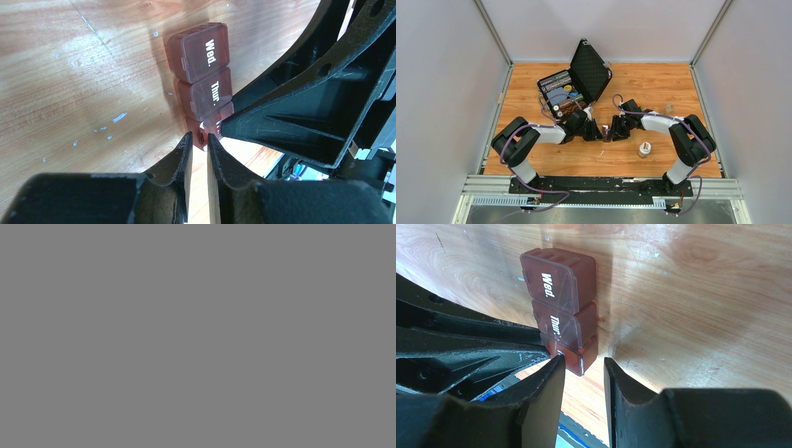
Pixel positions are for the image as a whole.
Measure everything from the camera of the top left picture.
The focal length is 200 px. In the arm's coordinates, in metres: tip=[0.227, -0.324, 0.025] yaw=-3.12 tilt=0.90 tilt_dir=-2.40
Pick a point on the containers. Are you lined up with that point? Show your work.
Containers: at (206, 52)
Going straight down, the gripper lands at: (183, 129)
Offset right in the picture ≈ -0.003 m
Offset up in the picture ≈ 0.061 m
Picture right, in the arm's axes = (cos(yaw), sin(yaw)) = (cos(-3.12), sin(-3.12)) = (-1.000, -0.022)
Picture up, in the arm's axes = (-sin(yaw), cos(yaw)) = (0.022, -1.000)
Move = offset right · picture right + offset up · picture up = -0.003 · (-1.000, -0.022) + 0.061 · (0.022, -1.000) = (0.004, -0.061) m
Goal = tip + move = (0.227, -0.324) + (0.004, -0.061) = (0.231, -0.385) m
Length of the move = √(0.004² + (-0.061)²) = 0.061 m
Lined up (within 0.02 m)? 0.061 ≥ 0.02, so no
